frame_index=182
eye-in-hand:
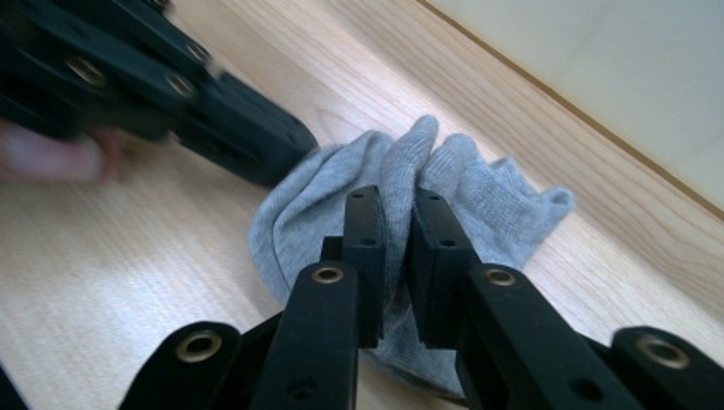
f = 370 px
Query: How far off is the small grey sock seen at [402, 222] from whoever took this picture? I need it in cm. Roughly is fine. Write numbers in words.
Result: Nine centimetres
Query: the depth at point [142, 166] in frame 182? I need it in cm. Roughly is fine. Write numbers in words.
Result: Fifteen centimetres
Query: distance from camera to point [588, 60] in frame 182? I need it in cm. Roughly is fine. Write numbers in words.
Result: Fourteen centimetres
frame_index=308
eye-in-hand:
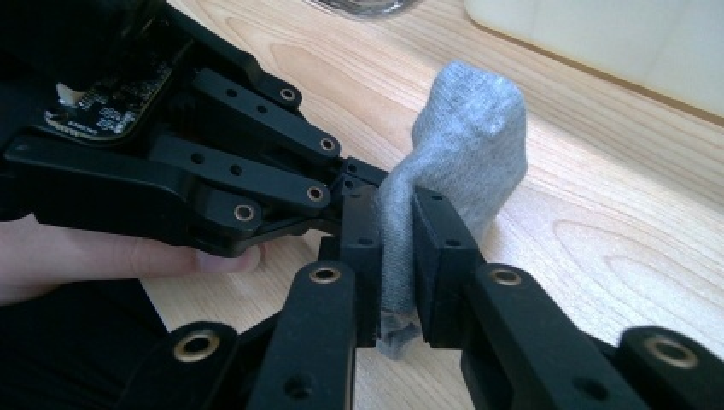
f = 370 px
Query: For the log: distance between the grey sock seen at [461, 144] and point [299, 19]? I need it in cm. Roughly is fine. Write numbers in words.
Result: Twenty-one centimetres
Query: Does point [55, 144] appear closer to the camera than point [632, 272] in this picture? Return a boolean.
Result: True
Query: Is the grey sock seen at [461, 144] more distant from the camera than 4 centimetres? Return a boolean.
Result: True
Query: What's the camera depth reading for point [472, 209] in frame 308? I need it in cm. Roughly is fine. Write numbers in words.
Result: Ten centimetres
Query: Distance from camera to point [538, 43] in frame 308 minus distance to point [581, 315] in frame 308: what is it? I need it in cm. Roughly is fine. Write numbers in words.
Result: Seven centimetres
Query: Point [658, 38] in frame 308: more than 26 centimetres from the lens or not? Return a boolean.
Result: False
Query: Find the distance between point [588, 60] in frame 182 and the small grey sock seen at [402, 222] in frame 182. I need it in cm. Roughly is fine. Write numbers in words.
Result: Eleven centimetres
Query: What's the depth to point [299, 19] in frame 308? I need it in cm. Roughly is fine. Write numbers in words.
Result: Twenty-six centimetres
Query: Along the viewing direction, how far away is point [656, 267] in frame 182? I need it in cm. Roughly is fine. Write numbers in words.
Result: Fourteen centimetres
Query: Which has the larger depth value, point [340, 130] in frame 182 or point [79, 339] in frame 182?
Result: Point [340, 130] in frame 182
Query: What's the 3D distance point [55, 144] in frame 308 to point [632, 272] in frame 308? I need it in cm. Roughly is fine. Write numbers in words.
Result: Seventeen centimetres
